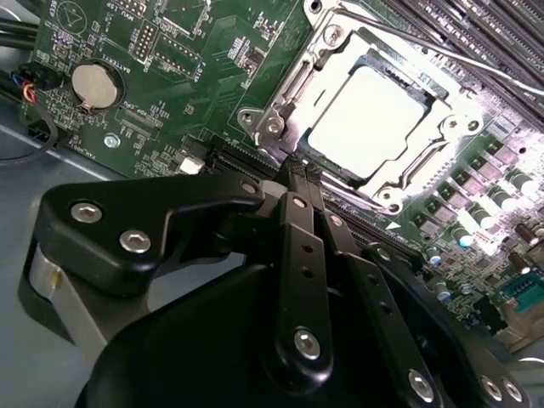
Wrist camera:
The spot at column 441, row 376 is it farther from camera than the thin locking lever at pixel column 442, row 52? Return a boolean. false
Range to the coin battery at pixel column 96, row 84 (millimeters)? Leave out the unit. 150
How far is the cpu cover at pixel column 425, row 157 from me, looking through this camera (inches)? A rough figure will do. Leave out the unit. 7
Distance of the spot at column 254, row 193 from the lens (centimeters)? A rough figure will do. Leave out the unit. 11
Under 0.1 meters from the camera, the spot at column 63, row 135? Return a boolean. false
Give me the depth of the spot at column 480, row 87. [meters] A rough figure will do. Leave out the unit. 0.15
